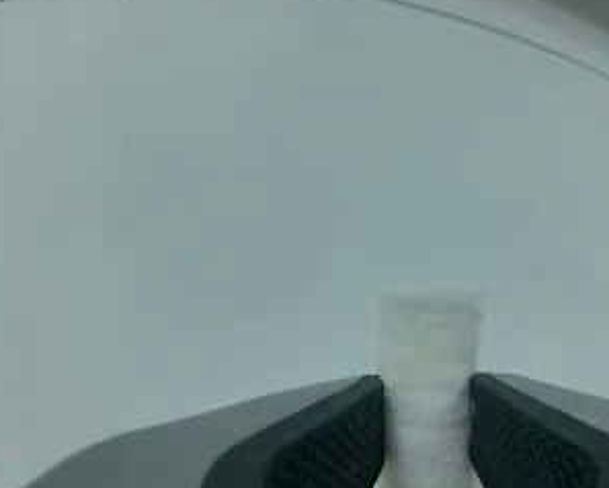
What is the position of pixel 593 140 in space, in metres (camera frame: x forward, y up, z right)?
(0.592, 0.301, 0.806)

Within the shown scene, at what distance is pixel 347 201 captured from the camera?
59.7cm

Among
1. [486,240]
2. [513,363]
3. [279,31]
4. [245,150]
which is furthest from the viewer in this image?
[279,31]

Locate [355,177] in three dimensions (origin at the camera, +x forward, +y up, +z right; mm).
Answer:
(611, 133, 97)

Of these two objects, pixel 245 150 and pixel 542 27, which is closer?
pixel 245 150

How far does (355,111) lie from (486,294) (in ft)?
1.60

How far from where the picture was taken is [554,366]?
45.9 centimetres

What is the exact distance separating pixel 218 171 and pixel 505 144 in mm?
650

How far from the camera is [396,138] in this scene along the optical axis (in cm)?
63.1

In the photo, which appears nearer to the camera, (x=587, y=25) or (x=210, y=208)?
(x=210, y=208)

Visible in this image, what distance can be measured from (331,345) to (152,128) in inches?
22.93

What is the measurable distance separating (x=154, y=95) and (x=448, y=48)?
77.2cm

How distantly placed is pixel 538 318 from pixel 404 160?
1.438ft

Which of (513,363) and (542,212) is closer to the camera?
(513,363)

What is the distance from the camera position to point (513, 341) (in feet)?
1.60

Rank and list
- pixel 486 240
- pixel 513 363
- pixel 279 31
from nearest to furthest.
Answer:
pixel 513 363 → pixel 486 240 → pixel 279 31

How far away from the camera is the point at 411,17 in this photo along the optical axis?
0.75 m

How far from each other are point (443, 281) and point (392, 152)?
293 millimetres

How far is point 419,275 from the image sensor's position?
1.786 ft

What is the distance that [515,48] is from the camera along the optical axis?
2.322ft

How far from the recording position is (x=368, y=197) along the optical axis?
596 mm

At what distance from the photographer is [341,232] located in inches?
22.86

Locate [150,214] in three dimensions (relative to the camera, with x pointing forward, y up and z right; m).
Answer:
(0.623, 0.052, -0.298)
